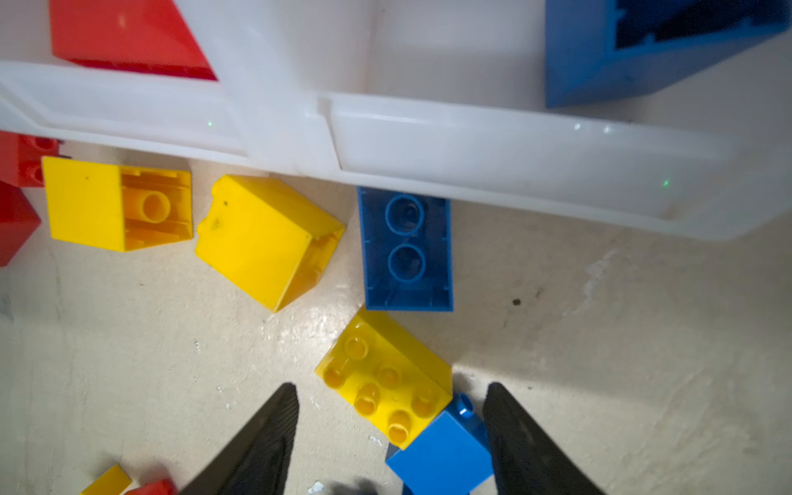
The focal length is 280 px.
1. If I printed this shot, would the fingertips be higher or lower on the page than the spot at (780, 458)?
Higher
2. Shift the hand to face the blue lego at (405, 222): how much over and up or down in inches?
0.2 inches right, 2.0 inches up
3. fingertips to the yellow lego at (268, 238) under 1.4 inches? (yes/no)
No
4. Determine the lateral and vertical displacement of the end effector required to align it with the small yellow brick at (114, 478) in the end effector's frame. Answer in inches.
7.0 inches left, 4.5 inches down
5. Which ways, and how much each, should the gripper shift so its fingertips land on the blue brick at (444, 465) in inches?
0.8 inches right, 1.6 inches down, 0.1 inches forward
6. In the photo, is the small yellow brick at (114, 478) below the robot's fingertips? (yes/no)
Yes
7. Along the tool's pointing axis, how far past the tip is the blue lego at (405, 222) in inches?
1.2 inches
